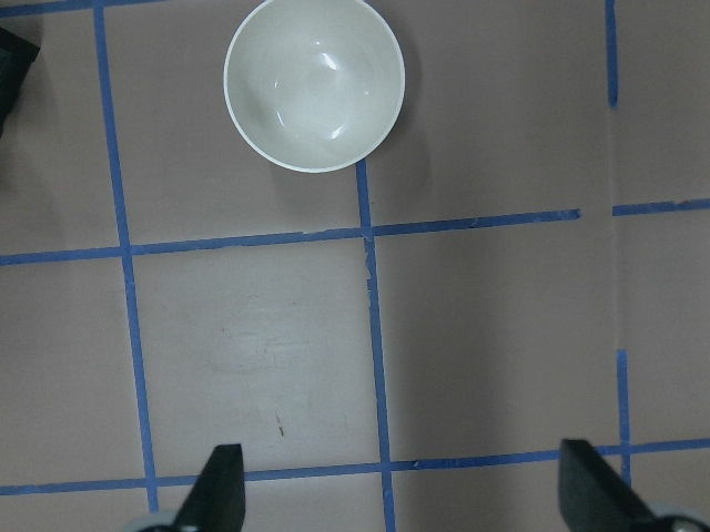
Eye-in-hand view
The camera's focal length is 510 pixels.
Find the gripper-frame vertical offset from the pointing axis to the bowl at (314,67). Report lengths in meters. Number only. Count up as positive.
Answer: 0.213
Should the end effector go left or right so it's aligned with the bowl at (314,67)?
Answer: left
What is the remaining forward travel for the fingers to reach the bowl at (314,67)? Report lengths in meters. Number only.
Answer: 0.352
